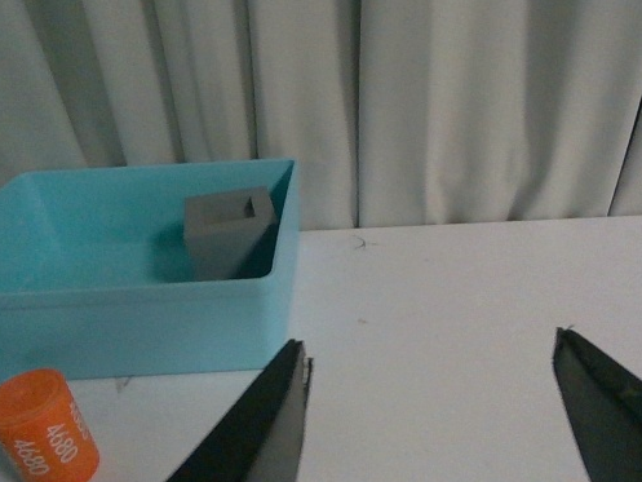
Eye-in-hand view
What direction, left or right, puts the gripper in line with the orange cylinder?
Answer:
Left
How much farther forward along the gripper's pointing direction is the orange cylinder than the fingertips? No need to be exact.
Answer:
14 cm
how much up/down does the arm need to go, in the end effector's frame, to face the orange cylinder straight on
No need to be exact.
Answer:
Down by 19 cm
